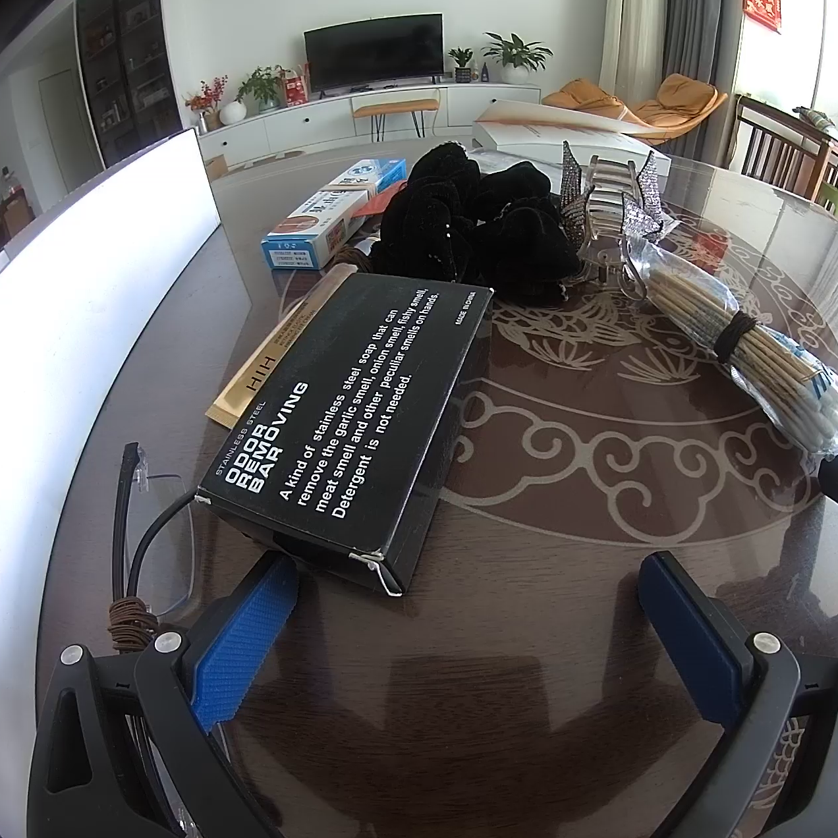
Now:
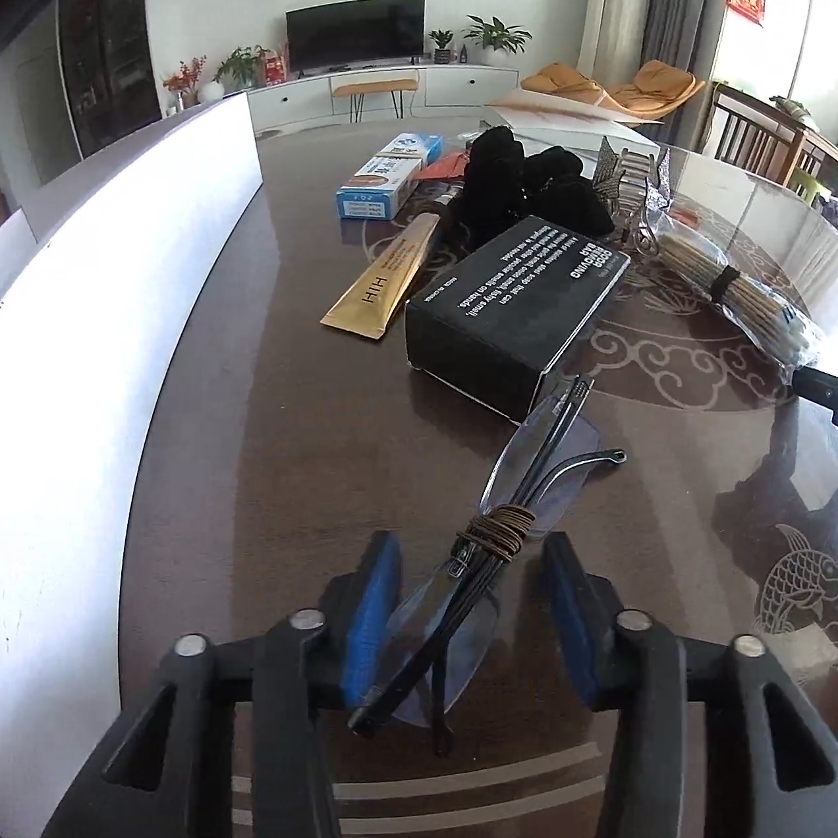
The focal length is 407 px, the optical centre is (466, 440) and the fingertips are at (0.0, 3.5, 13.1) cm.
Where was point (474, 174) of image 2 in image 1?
[395, 211]
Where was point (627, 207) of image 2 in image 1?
[614, 235]
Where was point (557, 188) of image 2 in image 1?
[507, 217]
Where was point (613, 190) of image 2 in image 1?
[580, 213]
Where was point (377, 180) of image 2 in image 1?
[306, 222]
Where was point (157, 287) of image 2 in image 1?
[65, 369]
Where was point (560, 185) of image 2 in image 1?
[510, 212]
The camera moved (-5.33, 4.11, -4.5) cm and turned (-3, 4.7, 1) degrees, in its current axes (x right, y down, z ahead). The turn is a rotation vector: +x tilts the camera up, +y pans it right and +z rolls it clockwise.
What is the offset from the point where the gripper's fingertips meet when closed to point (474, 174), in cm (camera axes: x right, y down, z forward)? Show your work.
In image 1: (395, 211)
Lens distortion: too large to triangulate
Depth ≈ 20.6 cm
Right of the camera ≈ 0.5 cm
Down from the camera ≈ -15.9 cm
From the fingertips = (right, down, depth) - fingertips = (0.5, -15.9, 20.6) - (0.0, 3.5, 13.1) = (0.5, -19.4, 7.5) cm
Between the fingers? no
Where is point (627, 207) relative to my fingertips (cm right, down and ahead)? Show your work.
In image 1: (614, 235)
Lens distortion: too large to triangulate
Depth ≈ 20.9 cm
Right of the camera ≈ 10.1 cm
Down from the camera ≈ -14.5 cm
From the fingertips = (right, down, depth) - fingertips = (10.1, -14.5, 20.9) - (0.0, 3.5, 13.1) = (10.1, -18.0, 7.8) cm
Between the fingers? no
